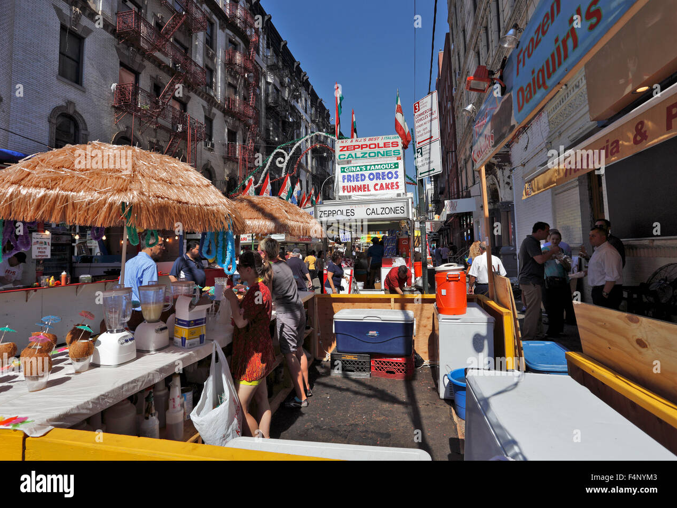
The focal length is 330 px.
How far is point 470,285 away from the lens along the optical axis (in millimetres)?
7891

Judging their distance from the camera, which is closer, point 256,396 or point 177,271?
point 256,396

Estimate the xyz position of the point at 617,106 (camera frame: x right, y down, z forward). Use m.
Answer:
(2.80, -1.48, 3.29)

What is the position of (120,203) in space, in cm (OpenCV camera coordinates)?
(-165, -38, 250)

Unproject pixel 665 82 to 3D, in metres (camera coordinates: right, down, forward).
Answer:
(5.40, -2.84, 5.42)

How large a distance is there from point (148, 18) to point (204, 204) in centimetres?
1802

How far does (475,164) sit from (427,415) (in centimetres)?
342

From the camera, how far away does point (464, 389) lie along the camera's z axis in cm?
392

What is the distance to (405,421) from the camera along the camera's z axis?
4011mm

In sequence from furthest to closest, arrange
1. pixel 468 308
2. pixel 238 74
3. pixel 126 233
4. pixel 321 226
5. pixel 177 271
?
pixel 238 74, pixel 321 226, pixel 177 271, pixel 468 308, pixel 126 233

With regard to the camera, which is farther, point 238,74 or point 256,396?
point 238,74

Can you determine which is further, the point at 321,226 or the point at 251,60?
the point at 251,60

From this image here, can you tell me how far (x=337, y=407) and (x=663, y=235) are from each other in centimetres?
620

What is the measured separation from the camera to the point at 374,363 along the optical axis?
17.5 ft

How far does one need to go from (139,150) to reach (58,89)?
12.2 metres

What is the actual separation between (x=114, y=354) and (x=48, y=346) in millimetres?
396

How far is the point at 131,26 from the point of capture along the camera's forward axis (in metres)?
13.7

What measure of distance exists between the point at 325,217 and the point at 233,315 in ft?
17.8

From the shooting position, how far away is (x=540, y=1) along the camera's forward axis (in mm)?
2565

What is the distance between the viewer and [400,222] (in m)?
12.2

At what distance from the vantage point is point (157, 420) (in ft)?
8.22

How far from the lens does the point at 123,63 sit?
1425 centimetres

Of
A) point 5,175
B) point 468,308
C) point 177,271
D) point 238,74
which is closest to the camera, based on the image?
point 5,175
